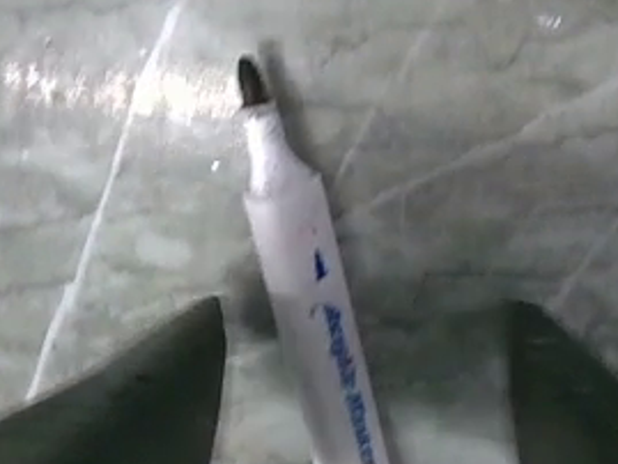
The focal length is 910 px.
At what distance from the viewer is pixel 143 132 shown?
148 mm

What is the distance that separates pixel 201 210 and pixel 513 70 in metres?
0.056

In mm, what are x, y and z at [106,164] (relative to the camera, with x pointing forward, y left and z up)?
(152, 33, 11)

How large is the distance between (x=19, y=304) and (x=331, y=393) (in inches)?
2.33

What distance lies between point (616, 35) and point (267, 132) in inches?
2.11

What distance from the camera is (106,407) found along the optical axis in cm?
10.1

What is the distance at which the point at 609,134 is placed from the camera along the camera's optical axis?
5.18 inches

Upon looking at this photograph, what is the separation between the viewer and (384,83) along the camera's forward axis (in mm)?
136

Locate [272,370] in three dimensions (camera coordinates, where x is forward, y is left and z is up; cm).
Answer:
(16.2, 0.6, -2.5)

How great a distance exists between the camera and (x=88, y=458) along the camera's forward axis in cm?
9.0

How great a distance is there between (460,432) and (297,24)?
0.251 ft

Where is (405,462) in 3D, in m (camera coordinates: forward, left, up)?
(0.164, -0.018, -0.042)

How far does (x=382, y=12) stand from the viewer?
132mm

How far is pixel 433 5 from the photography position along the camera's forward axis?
0.130 m

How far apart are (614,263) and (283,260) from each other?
0.053m

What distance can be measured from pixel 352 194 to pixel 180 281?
0.035 m

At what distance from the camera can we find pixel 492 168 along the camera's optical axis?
138 millimetres

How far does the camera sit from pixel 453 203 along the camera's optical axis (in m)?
0.142
